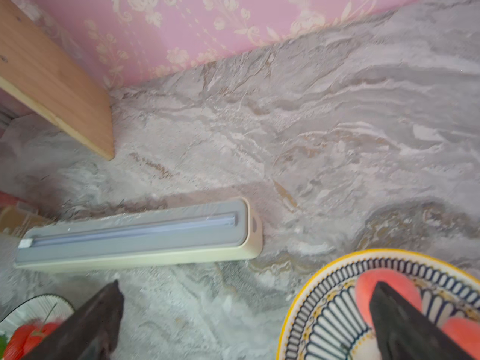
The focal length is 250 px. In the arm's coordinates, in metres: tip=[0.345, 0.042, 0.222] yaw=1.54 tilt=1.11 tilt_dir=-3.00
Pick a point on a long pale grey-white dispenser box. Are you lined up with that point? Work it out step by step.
Long pale grey-white dispenser box: at (140, 234)
Spot straight below the gripper: (310, 329)
Offset right in the picture ≈ -0.184 m
Offset up in the picture ≈ 0.089 m
Picture right, in the arm's axes = (cos(yaw), sin(yaw)) = (cos(1.54), sin(1.54)) = (0.031, 1.000)
Picture up, in the arm's axes = (-sin(yaw), cos(yaw)) = (-1.000, 0.031)
Move = offset right · picture right + offset up · picture up = -0.184 · (0.031, 1.000) + 0.089 · (-1.000, 0.031) = (-0.095, -0.181) m
Target = tip + move = (0.345, 0.042) + (-0.095, -0.181) = (0.250, -0.139) m
Length of the move = √((-0.095)² + (-0.181)²) = 0.204 m
Lined up (within 0.02 m)? 0.204 ≥ 0.02, so no
